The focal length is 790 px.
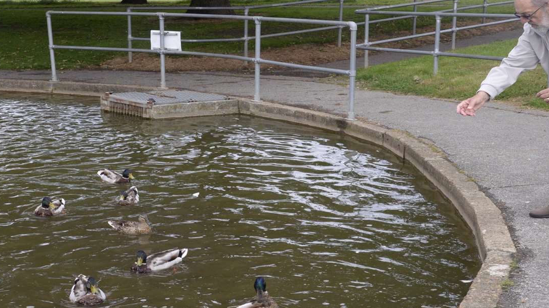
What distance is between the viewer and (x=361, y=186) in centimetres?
812

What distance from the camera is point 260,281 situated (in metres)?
5.12

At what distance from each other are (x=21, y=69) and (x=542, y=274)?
14664 mm

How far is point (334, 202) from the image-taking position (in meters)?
7.52

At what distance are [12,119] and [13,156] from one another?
8.98 ft

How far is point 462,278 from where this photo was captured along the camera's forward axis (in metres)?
5.60

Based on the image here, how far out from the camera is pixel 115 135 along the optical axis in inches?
429

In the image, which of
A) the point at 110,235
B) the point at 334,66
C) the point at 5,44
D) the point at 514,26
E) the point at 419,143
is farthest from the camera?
the point at 514,26

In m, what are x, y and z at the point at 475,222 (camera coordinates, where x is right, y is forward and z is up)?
(1.60, 6.30, -0.54)

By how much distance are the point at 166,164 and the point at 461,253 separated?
13.6ft

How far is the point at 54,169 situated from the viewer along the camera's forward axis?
887 cm

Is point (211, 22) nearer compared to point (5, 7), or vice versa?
point (211, 22)

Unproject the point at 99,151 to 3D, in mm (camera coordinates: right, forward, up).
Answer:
(-2172, 9889, 30)

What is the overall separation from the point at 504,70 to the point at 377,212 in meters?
1.82

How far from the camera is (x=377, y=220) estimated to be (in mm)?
6961

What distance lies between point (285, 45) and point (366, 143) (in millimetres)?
10527

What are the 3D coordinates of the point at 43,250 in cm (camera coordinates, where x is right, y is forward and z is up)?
(-182, 625, -76)

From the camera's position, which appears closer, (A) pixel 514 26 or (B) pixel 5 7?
(A) pixel 514 26

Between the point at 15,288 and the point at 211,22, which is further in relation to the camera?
the point at 211,22

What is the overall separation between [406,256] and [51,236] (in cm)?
290

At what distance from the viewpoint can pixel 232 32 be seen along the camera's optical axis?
2236 centimetres

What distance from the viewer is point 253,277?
222 inches

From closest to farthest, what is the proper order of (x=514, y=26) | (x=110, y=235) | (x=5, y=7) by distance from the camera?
(x=110, y=235) < (x=514, y=26) < (x=5, y=7)
